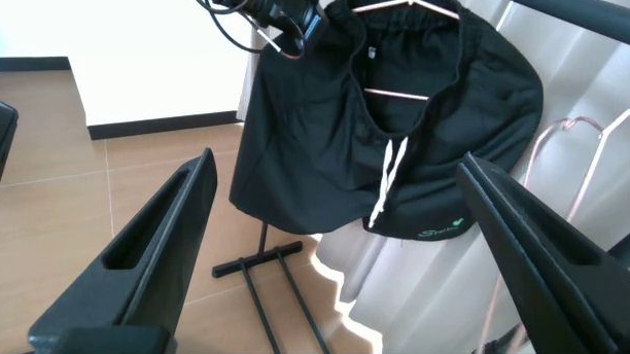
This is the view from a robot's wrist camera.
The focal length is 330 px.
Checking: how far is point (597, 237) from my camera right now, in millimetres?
Approx. 554mm.
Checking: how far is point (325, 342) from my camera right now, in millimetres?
Approx. 1175mm.
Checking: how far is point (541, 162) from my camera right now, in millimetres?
Approx. 603mm.
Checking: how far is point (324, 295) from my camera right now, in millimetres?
Approx. 1302mm.
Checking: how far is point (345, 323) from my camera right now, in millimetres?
Approx. 1238mm.
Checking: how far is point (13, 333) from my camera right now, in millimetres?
Approx. 1032mm.
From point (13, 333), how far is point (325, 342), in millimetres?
Approx. 1010mm.
